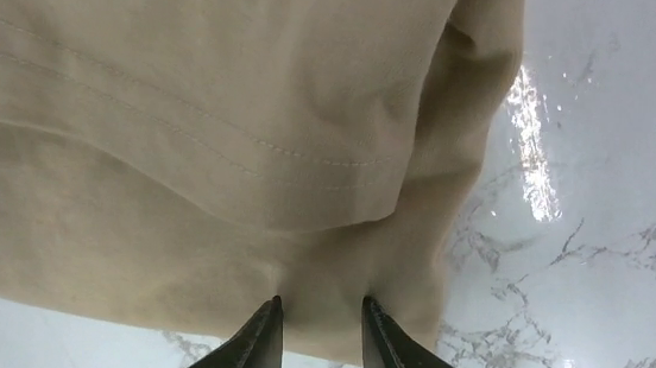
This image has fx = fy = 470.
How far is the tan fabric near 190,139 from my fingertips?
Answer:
It's 6.8 centimetres.
